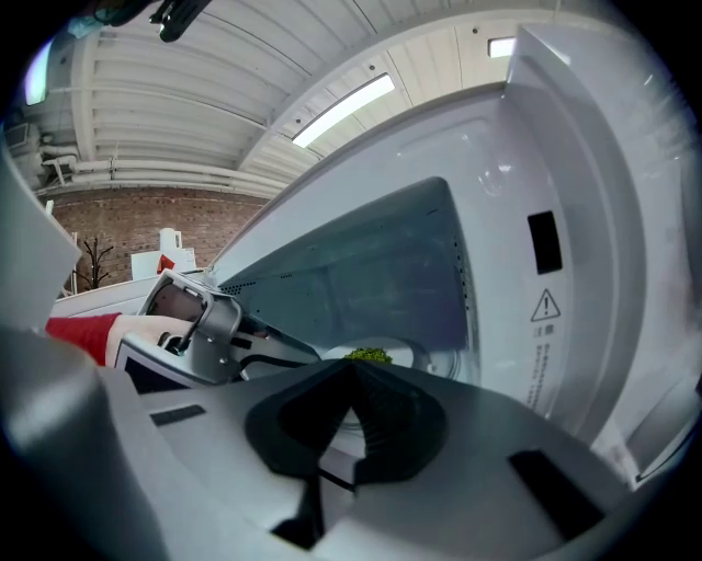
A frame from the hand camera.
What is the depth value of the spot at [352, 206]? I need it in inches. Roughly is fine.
Approximately 3in.

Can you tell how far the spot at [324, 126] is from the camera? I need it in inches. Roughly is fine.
Approximately 55in.

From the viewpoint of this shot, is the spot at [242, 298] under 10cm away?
No.

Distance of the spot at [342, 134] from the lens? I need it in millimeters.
Approximately 2012mm.

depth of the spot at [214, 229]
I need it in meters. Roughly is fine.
Approximately 1.78m.

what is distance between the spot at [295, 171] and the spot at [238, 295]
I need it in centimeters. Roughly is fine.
Approximately 316cm.

